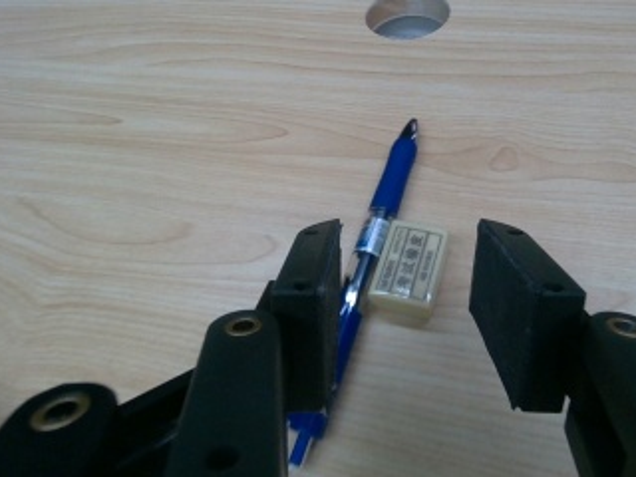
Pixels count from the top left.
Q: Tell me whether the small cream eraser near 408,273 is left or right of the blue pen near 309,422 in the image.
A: right
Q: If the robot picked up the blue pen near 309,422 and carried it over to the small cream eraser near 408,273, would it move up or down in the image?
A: up
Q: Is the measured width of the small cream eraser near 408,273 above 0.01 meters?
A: yep
